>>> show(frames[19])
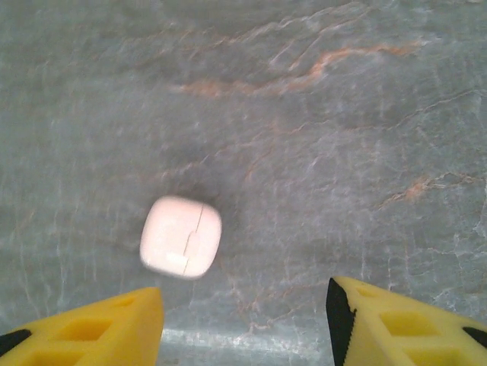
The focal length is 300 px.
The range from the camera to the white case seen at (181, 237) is 6.8 inches.
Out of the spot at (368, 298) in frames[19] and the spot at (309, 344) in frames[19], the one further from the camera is the spot at (309, 344) in frames[19].
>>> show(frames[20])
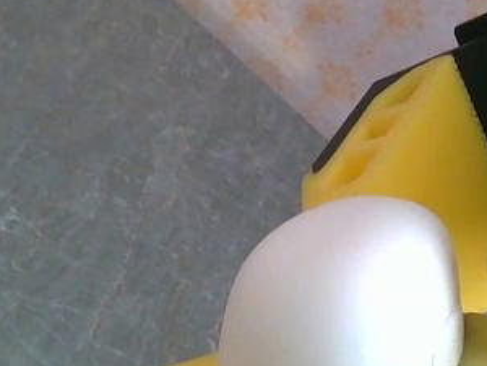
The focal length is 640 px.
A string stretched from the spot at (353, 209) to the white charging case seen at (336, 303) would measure 0.6 inches.
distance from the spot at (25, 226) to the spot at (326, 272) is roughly 17.9 inches
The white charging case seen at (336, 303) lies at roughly 2.5 inches from the camera.
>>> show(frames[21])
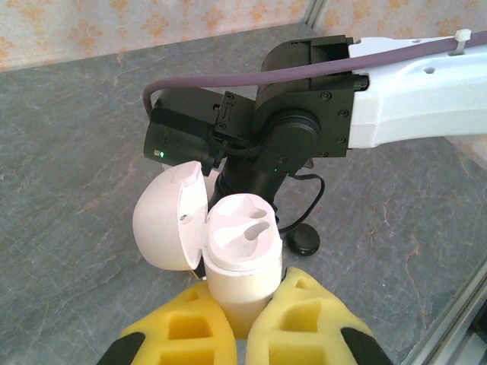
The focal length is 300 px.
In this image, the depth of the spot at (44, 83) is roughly 20.0 inches.
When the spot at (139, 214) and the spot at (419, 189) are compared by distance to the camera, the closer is the spot at (139, 214).
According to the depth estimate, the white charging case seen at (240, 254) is 2.9 inches from the camera.
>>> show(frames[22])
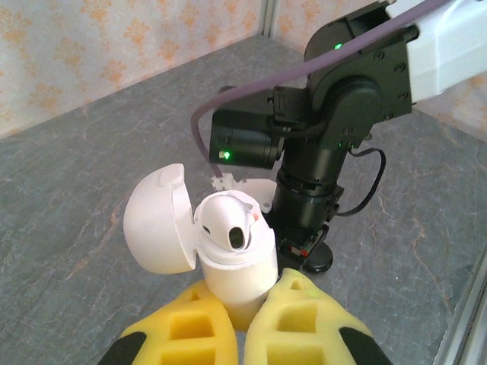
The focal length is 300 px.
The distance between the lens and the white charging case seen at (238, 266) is 2.8 inches.
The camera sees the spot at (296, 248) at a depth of 11.3 inches.
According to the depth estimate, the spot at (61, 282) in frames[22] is 14.6 inches from the camera.
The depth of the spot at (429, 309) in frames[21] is 16.8 inches.
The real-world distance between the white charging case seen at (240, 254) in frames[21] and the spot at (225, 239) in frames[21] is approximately 0.3 inches.
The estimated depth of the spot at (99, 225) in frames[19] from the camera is 7.3 inches.
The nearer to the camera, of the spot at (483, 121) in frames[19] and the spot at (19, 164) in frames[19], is the spot at (19, 164) in frames[19].
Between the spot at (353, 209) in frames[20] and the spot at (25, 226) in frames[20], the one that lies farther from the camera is the spot at (25, 226) in frames[20].
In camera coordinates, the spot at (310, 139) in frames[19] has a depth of 8.0 inches.
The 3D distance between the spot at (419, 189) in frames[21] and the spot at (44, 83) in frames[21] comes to 27.8 inches.
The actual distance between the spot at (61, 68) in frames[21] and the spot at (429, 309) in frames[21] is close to 28.4 inches.
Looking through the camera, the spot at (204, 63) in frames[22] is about 29.2 inches away.
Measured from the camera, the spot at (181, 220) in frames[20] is 22.2 inches away.
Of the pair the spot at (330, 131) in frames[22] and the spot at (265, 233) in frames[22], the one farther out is the spot at (330, 131) in frames[22].
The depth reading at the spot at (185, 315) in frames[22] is 2.7 inches.
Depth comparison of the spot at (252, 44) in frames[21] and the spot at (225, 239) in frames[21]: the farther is the spot at (252, 44) in frames[21].
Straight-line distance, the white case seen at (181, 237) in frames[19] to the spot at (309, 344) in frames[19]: 5.0 inches.
